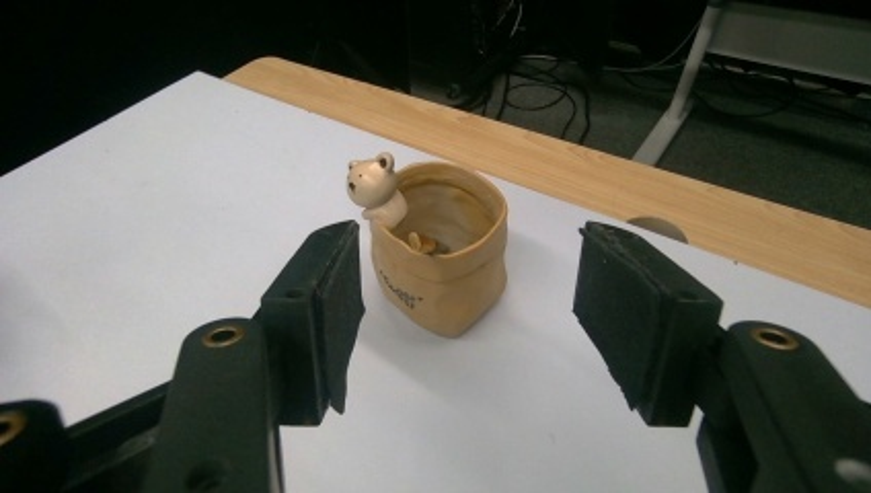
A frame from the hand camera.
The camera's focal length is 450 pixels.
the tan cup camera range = 230 mm
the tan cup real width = 72 mm
